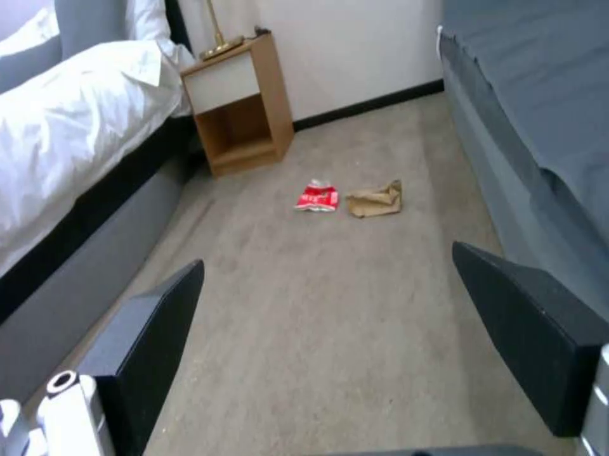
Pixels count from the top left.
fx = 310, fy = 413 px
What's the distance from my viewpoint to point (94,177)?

Roughly 105.3 cm

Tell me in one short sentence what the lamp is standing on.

The lamp is standing on the wooden nightstand.

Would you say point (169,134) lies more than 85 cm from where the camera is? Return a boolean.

True

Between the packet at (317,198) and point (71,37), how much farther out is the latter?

Roughly 29.3 cm

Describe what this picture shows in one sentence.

Between two black gripper fingers, a red and white wrapper and a crumpled brown paper-like item lie on a beige floor between a bed with white bedding and a grey-covered piece of furniture, with a wooden nightstand by the wall.

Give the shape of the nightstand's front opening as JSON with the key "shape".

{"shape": "rectangular"}

